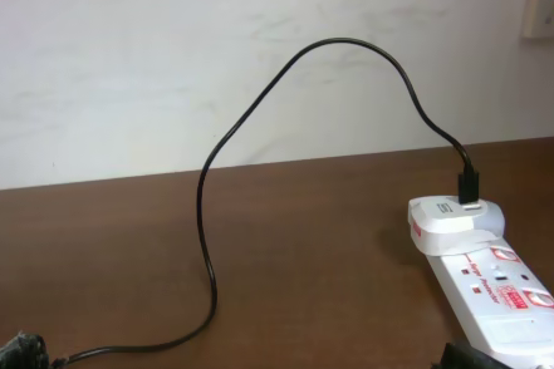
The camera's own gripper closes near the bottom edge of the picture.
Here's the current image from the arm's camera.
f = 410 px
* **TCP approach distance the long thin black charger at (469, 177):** 25.1 centimetres
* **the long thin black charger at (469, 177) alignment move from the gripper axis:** right 18.6 centimetres, down 4.7 centimetres
